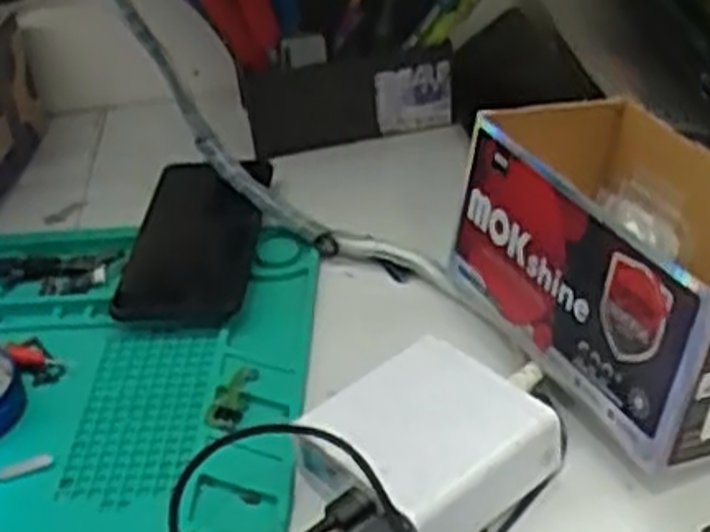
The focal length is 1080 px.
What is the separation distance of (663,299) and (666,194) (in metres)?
0.144

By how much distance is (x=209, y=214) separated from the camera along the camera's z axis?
74.6 cm

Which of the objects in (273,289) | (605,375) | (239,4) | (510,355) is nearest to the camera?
(605,375)

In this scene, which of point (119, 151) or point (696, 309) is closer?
point (696, 309)

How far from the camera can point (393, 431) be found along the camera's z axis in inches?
19.09

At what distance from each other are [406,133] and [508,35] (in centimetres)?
10.9

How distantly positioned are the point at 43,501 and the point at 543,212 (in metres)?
0.274

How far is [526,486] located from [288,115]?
1.266 feet

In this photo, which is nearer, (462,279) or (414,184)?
(462,279)

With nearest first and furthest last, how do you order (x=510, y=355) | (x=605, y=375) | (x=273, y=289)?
(x=605, y=375), (x=510, y=355), (x=273, y=289)

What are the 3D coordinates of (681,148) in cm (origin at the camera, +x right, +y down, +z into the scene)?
(16.8, -6.0, 55.5)

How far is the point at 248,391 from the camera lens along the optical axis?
0.561 metres

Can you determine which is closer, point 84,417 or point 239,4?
point 84,417

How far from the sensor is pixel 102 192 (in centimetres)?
80.0

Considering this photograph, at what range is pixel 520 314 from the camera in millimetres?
531

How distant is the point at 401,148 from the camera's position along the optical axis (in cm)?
75.4

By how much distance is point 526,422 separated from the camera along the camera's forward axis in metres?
0.470

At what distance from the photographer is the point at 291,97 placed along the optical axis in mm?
760

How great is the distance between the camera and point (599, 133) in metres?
0.591

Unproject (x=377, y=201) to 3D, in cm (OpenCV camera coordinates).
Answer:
(1.5, -4.4, 74.5)

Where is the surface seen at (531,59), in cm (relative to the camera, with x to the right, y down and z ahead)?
(12.5, -14.6, 76.9)

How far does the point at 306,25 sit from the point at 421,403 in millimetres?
344

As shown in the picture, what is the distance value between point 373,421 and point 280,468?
0.055 m
